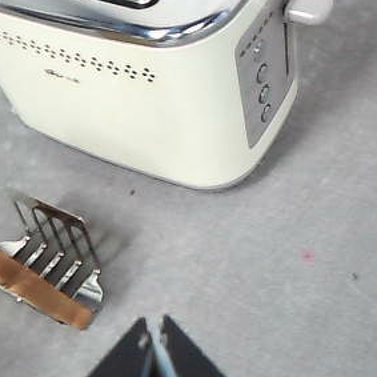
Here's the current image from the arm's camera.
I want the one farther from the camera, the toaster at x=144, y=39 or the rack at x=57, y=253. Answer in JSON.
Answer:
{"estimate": "rack"}
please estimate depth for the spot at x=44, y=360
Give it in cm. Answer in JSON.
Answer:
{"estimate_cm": 44.3}
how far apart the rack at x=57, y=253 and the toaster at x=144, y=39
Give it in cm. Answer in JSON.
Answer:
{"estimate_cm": 20.8}
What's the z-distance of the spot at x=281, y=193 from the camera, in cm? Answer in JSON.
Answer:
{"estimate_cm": 48.7}
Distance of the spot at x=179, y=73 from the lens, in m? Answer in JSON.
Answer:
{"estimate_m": 0.375}
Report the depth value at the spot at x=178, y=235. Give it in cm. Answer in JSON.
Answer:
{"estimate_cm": 48.3}
